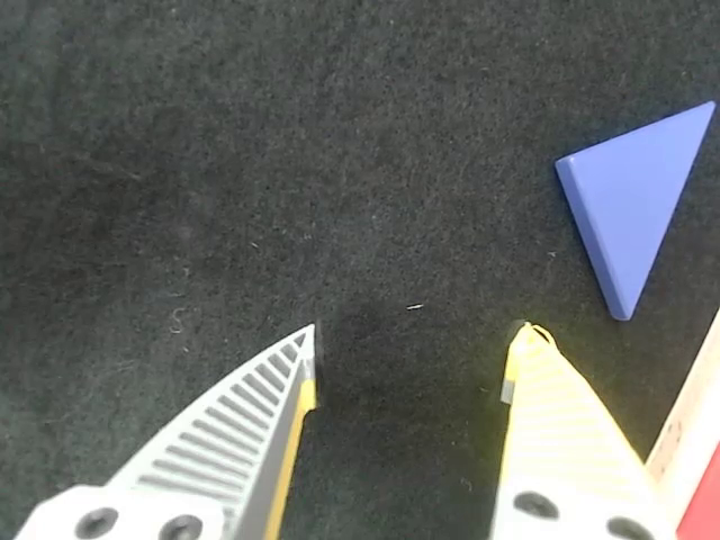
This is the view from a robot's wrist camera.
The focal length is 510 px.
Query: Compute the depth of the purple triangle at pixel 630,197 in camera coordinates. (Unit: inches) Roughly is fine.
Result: 5 in
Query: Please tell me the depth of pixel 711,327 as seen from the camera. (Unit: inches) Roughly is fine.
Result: 6 in
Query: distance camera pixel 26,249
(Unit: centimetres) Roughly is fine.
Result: 13 cm
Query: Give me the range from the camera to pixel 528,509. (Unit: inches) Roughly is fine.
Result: 3 in
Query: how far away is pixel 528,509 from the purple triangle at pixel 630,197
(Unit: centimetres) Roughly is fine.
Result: 10 cm
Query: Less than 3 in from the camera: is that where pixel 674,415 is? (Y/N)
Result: N
